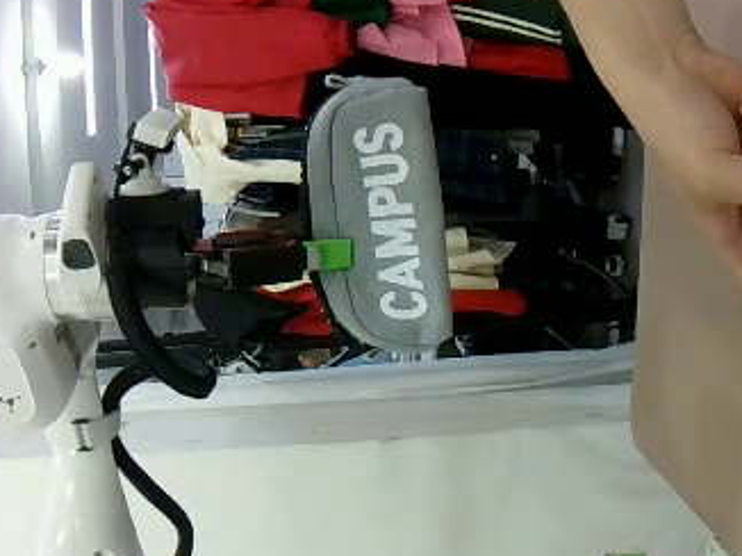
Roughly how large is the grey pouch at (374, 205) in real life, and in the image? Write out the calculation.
True size ≈ 19.9 cm
Opposite edges: (363, 81), (388, 347)
Size in the image = √((388 - 363)² + (347 - 81)²) = 267 px
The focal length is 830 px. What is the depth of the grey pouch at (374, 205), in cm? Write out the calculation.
Distance from the camera = focal length × true size / size in the image = 830 × 19.9 / 267 = 61.9 cm
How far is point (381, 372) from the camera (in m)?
2.359
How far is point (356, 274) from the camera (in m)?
0.620
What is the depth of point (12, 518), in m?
1.828
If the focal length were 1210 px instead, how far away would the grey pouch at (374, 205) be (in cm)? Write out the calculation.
Distance from the camera = focal length × true size / size in the image = 1210 × 19.9 / 267 = 90.2 cm
